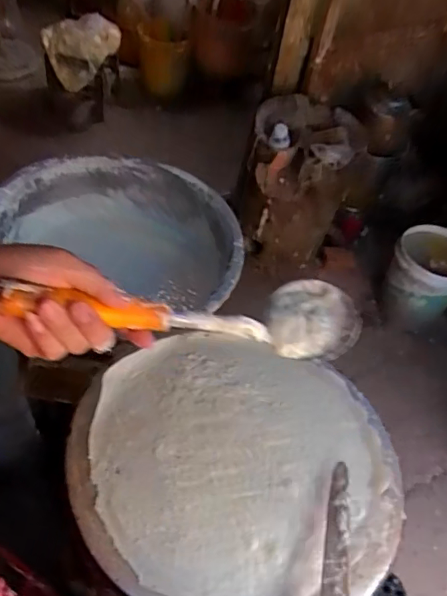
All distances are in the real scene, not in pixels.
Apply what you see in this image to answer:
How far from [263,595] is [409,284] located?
1.538 meters

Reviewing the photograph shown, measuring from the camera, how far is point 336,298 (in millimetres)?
584

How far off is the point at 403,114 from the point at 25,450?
1646mm

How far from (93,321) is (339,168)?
1549 millimetres

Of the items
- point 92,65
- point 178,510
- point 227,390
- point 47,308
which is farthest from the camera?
point 92,65

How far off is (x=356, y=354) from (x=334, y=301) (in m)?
1.357

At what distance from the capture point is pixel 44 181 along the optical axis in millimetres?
1111

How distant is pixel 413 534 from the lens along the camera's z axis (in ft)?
4.721

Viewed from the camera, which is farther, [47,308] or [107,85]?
[107,85]

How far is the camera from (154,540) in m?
0.490

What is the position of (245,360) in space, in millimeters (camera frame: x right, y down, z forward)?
(27, 80, 656)

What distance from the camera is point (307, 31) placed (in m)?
2.272

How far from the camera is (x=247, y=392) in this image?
62.5cm

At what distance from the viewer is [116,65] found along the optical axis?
2556mm

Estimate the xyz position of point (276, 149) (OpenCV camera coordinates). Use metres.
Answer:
(0.166, -0.470, 1.796)

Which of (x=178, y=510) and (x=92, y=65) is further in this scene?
(x=92, y=65)

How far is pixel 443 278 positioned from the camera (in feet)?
5.770

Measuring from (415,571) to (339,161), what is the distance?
1.263 metres

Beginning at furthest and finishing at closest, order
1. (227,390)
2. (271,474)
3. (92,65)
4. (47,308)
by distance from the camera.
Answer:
(92,65), (227,390), (271,474), (47,308)

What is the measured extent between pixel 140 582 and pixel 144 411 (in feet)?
0.609

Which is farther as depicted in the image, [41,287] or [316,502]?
[316,502]

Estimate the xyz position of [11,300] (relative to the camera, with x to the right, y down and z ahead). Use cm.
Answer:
(-14.2, 0.2, 34.0)

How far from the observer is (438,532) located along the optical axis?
1.426 meters
